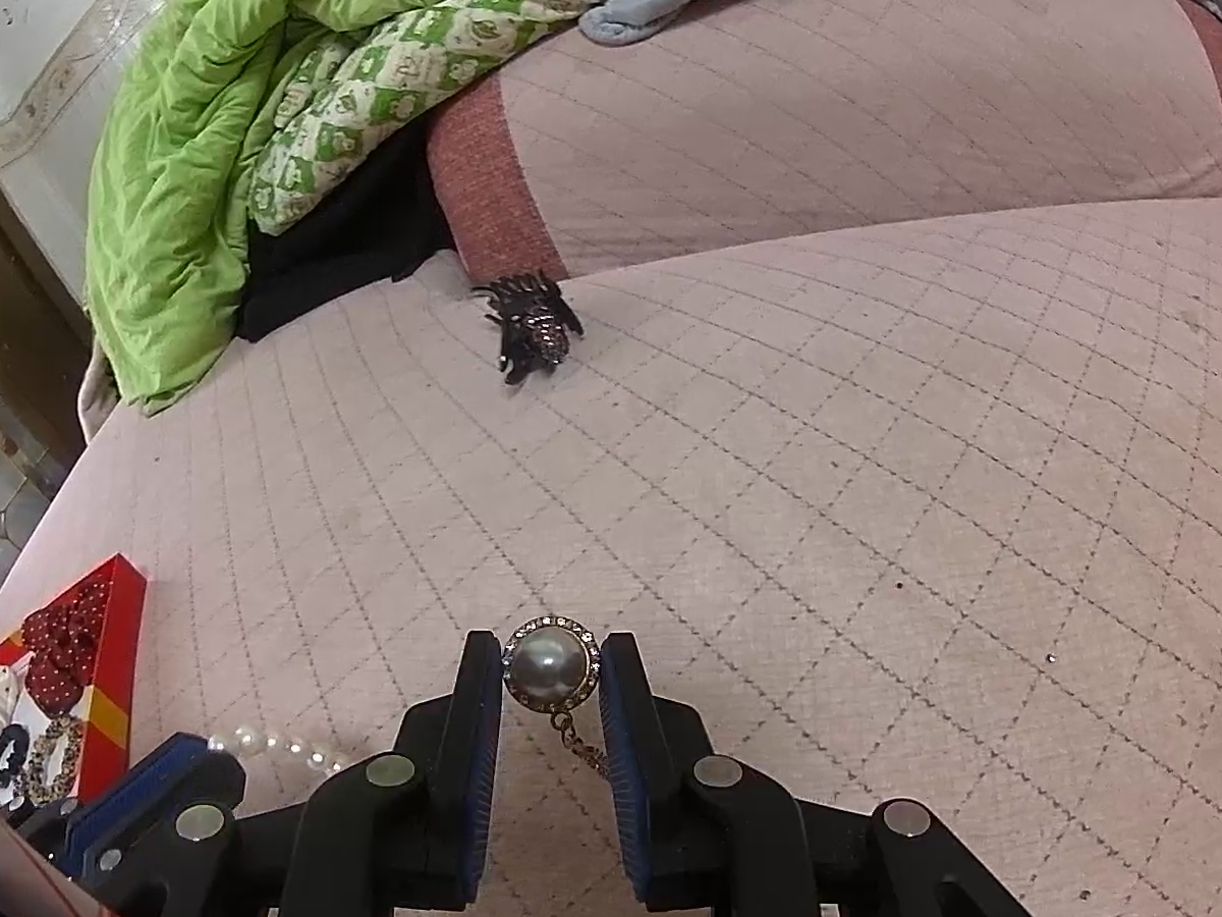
<question>Please tell me the depth of the large pearl located at <545, 675> as seen from the camera. Measure in centimetres.</question>
<answer>Its depth is about 12 centimetres.</answer>
